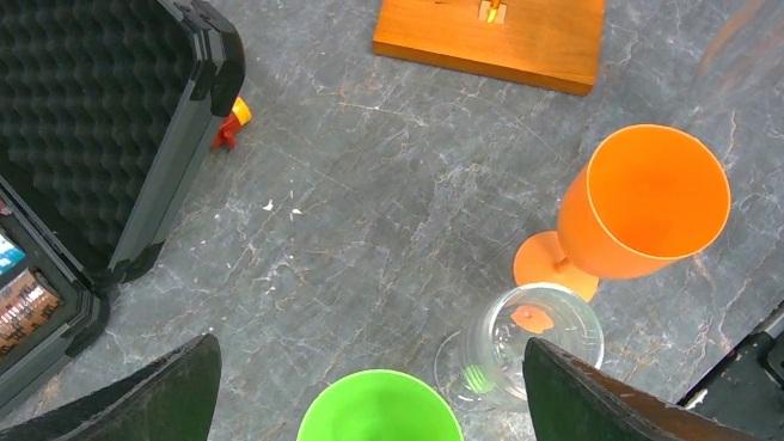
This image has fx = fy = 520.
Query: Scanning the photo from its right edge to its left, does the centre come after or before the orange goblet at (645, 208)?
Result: after
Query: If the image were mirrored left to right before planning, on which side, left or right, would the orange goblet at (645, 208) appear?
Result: left
